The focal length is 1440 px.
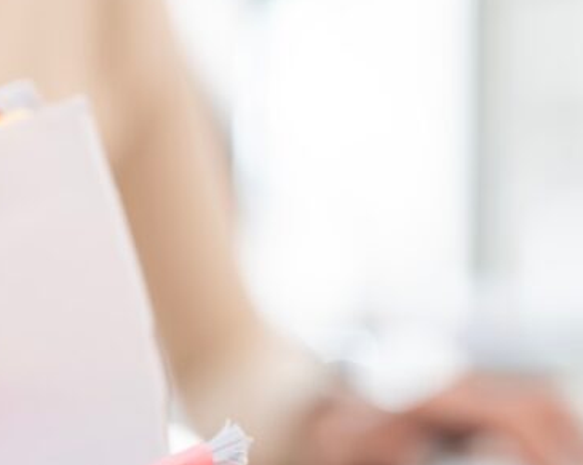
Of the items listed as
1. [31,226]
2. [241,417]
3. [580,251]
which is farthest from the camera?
[580,251]

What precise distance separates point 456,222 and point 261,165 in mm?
678

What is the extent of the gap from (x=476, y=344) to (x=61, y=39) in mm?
2021

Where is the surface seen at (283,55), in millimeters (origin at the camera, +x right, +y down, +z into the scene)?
(-26, -586, 4825)

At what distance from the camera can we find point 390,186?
4837 millimetres

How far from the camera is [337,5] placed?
4824 mm

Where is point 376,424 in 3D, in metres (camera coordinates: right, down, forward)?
(0.07, 0.15, 1.12)

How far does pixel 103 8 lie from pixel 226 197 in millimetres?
255

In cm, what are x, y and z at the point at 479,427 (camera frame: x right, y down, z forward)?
(14, 15, 109)

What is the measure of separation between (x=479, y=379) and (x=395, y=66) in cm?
367

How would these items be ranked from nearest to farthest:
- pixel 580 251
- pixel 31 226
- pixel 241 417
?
pixel 31 226, pixel 241 417, pixel 580 251

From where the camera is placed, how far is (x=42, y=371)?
444mm

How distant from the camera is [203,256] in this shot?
4.50 ft

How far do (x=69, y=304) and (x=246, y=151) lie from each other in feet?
14.1

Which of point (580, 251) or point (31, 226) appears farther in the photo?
point (580, 251)

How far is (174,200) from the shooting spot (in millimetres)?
1374

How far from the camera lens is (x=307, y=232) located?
482 centimetres

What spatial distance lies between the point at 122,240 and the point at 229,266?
3.03 feet

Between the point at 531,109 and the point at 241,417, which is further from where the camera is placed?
the point at 531,109

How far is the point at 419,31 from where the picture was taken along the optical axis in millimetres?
4757

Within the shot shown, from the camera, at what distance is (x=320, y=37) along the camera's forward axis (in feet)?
15.9

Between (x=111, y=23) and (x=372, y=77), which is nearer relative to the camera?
(x=111, y=23)

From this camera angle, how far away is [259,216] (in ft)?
15.7
